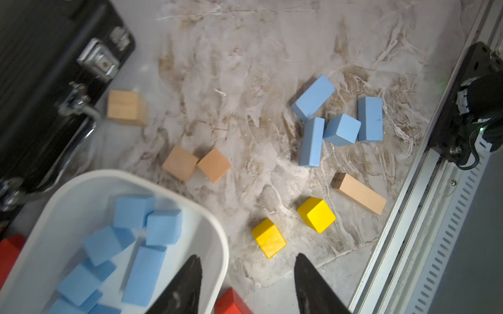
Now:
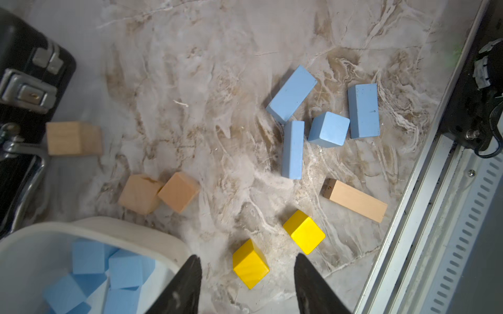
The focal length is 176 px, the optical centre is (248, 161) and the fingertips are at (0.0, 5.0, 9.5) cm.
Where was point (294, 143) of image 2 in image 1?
[315, 136]
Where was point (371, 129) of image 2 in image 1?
[376, 135]
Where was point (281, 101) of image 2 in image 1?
[305, 101]
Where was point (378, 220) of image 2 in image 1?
[378, 212]
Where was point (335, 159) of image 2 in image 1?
[345, 157]
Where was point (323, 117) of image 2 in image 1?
[340, 117]
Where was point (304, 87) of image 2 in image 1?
[325, 92]
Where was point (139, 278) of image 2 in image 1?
[171, 238]
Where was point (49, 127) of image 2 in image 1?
[112, 94]
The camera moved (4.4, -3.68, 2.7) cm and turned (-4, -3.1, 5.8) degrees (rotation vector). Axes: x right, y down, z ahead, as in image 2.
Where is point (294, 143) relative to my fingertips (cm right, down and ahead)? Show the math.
Same point in image 1: (315, 136)
Lens distortion: small
Without the rotation = (315, 136) rotated by (4, 3.1, -5.8) degrees = (324, 115)
Parallax in x = 324 − 294 = 30 px
Pixels from centre = 324 − 248 = 76 px
Depth = (focal length × move right − pixels from centre × move ahead) ÷ parallax = (176 × 4.4 − 76 × 2.7) ÷ 30 = (774.4 − 205.2) ÷ 30 = 569.2 ÷ 30 = 19.0 cm
Right of the camera = (x − centre x) × depth ÷ focal length = (294 − 248) × 19.0 ÷ 176 = 5.0 cm
Down from the camera = (y − centre y) × depth ÷ focal length = (143 − 161) × 19.0 ÷ 176 = -1.9 cm
Offset = (right, down, depth) − fingertips = (5.0, -1.9, 19.0) − (0.0, 5.0, 9.5) = (5.0, -6.9, 9.5) cm
If I closed now, would that point be between the fingertips? no
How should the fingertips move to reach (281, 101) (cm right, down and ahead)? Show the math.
Same point in image 1: (305, 101)
Lens distortion: small
Without the rotation = (305, 101) rotated by (4, 3.1, -5.8) degrees = (310, 79)
Parallax in x = 310 − 281 = 29 px
Pixels from centre = 310 − 248 = 62 px
Depth = (focal length × move right − pixels from centre × move ahead) ÷ parallax = (176 × 4.4 − 62 × 2.7) ÷ 29 = (774.4 − 167.4) ÷ 29 = 607 ÷ 29 = 20.9 cm
Right of the camera ≈ 3.9 cm
Down from the camera ≈ -6.6 cm
Offset = (right, down, depth) − fingertips = (3.9, -6.6, 20.9) − (0.0, 5.0, 9.5) = (3.9, -11.6, 11.4) cm
If I closed now, would that point be between the fingertips? no
